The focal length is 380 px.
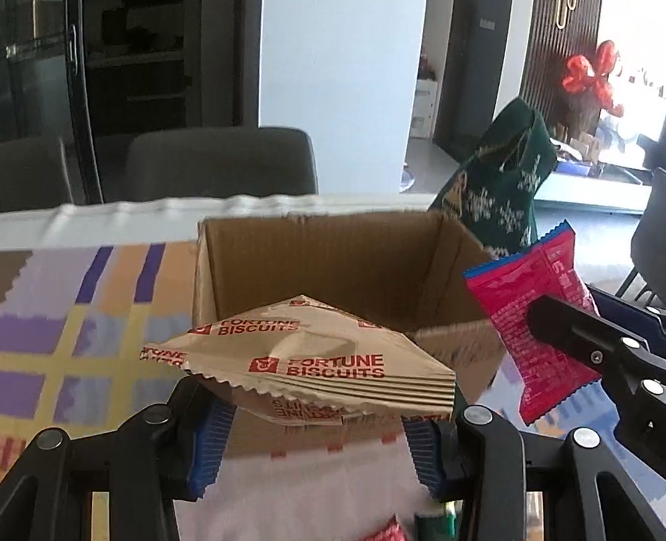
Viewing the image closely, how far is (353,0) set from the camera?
109.1cm

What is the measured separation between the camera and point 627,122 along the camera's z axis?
2.367 m

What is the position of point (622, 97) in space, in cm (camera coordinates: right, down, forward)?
(203.7, -114.6, 186.7)

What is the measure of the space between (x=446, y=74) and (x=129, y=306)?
356.2 centimetres

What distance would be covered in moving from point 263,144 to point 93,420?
0.559 meters

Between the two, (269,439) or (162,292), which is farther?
(162,292)

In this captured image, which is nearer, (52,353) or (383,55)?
(52,353)

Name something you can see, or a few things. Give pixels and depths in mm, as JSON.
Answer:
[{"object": "pink packet", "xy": [512, 295], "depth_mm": 158}, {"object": "open cardboard box", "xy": [321, 259], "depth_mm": 357}, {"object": "patterned tablecloth", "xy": [43, 321], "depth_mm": 376}]

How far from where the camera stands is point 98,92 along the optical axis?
8.657 feet

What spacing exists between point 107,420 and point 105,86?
3.432 meters

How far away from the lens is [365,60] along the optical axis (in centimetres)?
124.4

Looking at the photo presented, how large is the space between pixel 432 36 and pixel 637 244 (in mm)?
2989

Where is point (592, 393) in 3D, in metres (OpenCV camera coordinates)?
(0.315, 0.154, 0.366)

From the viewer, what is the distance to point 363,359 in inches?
3.16

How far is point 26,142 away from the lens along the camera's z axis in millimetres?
616

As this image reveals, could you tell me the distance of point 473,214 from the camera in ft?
1.379

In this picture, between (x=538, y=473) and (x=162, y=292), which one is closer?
(x=538, y=473)

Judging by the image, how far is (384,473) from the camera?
0.970 ft
